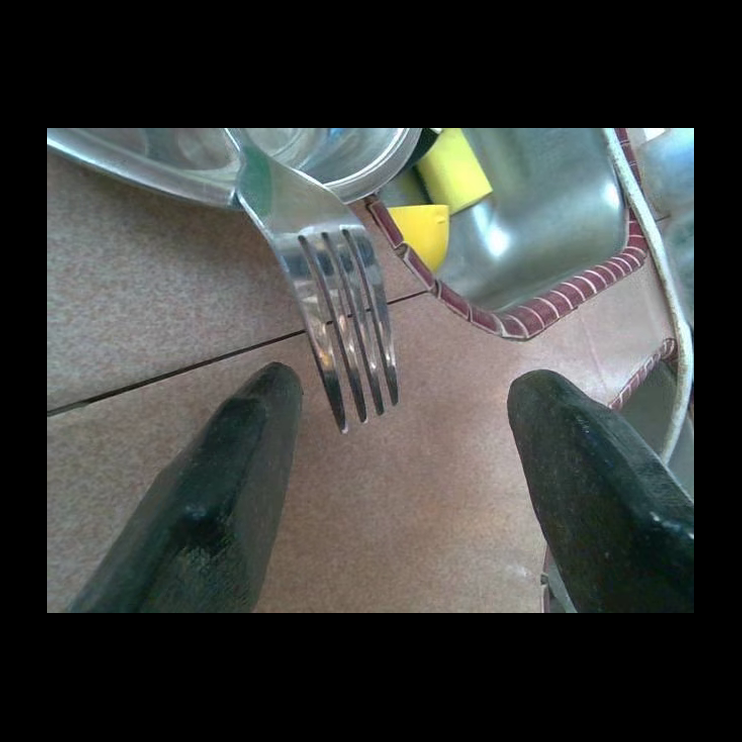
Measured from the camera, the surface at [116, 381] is 88mm away.
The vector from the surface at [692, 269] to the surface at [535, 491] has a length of 334mm.
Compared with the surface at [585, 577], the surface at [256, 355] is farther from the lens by 40mm.
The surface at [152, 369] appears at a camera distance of 92mm.
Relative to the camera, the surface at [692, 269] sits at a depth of 321mm.
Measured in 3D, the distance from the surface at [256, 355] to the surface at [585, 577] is 86mm.
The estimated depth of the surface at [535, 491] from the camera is 89mm.
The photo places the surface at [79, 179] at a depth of 89mm.
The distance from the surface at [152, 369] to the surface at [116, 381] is 8mm.
